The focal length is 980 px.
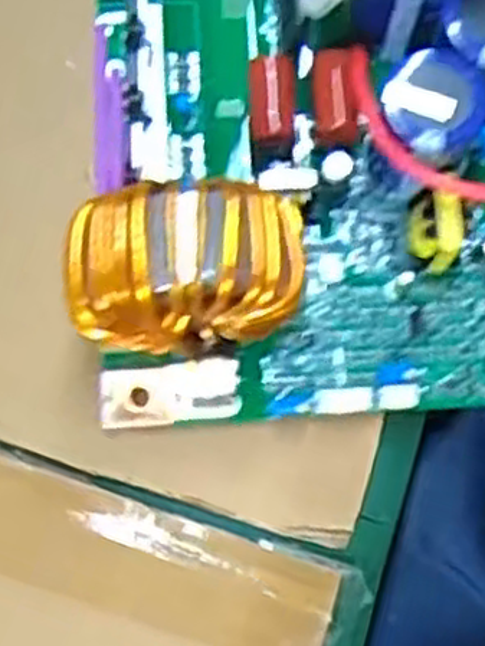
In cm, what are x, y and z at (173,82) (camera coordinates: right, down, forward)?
(-2.3, -7.9, 31.7)

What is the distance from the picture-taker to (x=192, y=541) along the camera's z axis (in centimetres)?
30.2

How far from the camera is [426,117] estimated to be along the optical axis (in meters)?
0.26

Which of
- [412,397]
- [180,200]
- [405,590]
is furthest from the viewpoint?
[405,590]

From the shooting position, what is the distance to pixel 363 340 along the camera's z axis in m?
0.30

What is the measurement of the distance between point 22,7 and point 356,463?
188 mm

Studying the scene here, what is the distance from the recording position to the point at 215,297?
249mm

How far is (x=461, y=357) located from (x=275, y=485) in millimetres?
69

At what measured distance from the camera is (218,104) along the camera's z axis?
0.32 metres

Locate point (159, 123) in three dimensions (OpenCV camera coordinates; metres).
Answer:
(-0.027, -0.065, 0.315)

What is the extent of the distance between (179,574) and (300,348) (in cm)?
7.5

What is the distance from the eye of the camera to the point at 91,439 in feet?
1.01

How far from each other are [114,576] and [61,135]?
139mm

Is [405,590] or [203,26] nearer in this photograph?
[203,26]

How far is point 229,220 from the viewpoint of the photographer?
9.88 inches

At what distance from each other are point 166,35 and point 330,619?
19.1 cm

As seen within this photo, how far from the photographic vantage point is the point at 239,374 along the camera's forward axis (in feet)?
0.99

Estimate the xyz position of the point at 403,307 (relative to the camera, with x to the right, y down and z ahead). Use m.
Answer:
(0.050, -0.005, 0.304)

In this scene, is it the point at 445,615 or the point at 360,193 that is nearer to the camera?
the point at 360,193

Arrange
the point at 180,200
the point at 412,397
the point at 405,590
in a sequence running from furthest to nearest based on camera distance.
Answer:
the point at 405,590 → the point at 412,397 → the point at 180,200

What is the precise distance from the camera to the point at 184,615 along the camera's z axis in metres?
0.30

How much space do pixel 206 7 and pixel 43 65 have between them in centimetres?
5.8
